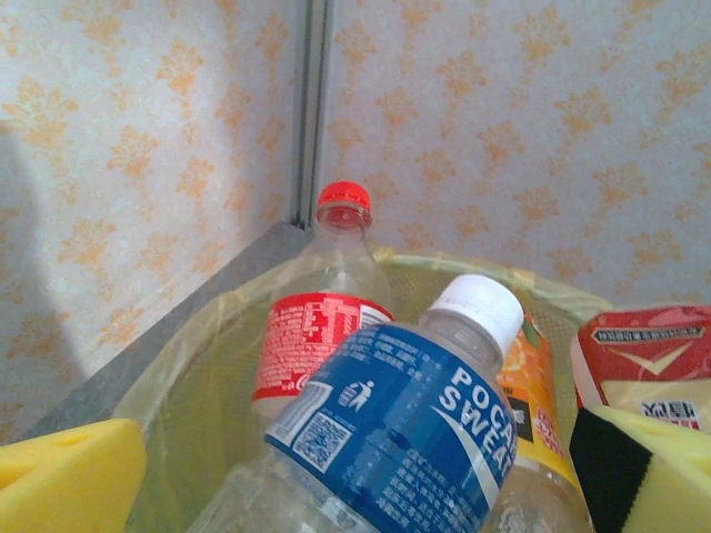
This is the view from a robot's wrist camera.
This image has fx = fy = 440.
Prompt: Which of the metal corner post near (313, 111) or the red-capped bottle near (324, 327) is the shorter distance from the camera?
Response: red-capped bottle

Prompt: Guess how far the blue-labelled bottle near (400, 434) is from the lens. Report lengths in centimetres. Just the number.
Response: 10.7

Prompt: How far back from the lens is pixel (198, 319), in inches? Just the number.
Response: 8.0

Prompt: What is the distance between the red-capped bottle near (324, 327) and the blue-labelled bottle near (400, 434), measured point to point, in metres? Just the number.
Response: 0.079

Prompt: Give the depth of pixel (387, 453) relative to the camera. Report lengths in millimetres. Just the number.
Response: 105

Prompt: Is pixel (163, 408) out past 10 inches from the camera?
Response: nope

